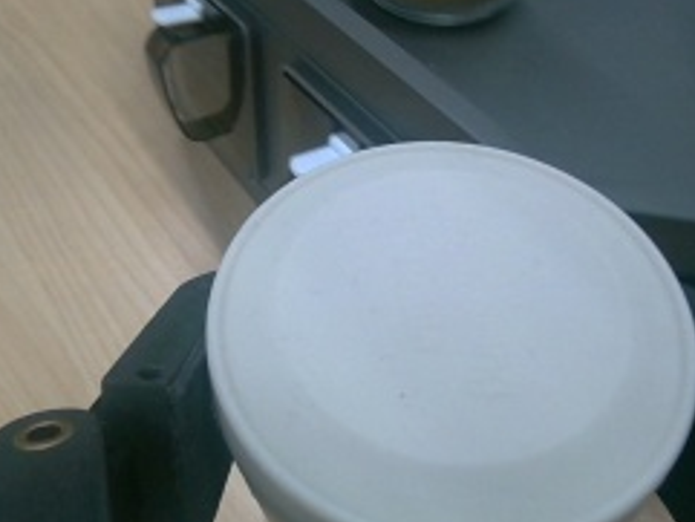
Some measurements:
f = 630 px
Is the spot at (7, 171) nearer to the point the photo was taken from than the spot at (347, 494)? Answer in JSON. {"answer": false}
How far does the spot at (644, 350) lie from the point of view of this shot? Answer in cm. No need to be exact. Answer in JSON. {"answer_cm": 7}
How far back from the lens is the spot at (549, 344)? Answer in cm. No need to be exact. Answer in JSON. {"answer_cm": 7}
